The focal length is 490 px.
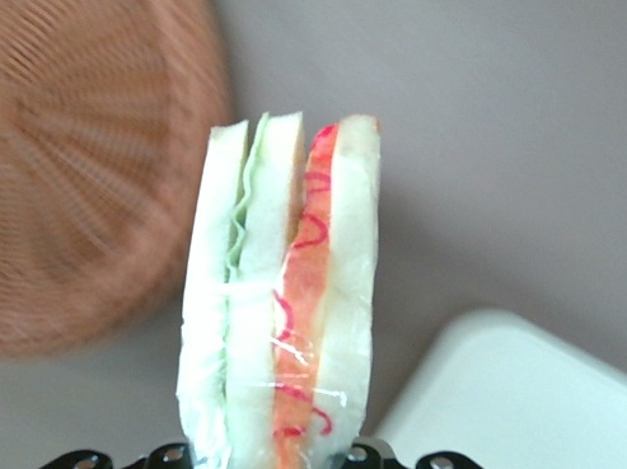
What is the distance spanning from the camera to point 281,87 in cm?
29.0

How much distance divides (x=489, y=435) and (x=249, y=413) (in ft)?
0.888

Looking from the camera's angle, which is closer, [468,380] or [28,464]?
[468,380]

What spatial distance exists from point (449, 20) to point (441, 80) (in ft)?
0.102

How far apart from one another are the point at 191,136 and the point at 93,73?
3.61 inches

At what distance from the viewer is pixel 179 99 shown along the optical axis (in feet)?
0.793

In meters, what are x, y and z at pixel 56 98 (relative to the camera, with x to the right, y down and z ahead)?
(-0.152, -0.081, 0.296)

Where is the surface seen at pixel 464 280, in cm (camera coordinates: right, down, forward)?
(9.3, 2.8, 30.3)

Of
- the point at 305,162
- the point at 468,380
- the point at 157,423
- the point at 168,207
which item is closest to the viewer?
the point at 305,162

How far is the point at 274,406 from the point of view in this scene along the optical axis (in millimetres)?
102

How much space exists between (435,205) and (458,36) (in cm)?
9.4

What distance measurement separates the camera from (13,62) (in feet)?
0.969

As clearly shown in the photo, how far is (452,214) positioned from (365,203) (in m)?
0.193

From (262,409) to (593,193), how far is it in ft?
0.846

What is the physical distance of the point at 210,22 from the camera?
28.3cm

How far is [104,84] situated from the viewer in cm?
29.0

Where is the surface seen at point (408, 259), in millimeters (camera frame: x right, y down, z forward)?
(59, 16, 304)

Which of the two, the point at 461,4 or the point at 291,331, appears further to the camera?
the point at 461,4

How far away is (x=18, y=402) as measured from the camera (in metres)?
0.357

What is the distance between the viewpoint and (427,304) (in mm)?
308

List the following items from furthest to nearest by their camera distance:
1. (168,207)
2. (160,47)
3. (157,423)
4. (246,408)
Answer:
(157,423)
(160,47)
(168,207)
(246,408)

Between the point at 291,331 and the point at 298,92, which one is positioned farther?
the point at 298,92

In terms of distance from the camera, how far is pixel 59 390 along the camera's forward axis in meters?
0.351
